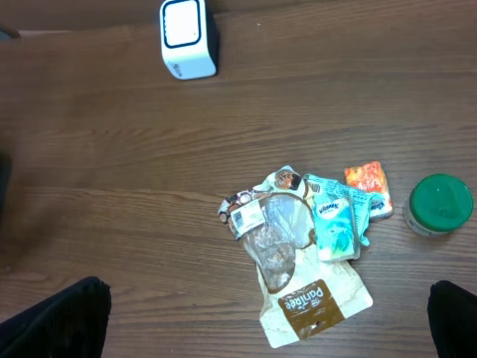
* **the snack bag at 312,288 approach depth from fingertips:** 9.8 in
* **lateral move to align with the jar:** Right: 7.3 in
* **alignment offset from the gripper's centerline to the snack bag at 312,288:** Right: 1.8 in, down: 9.2 in
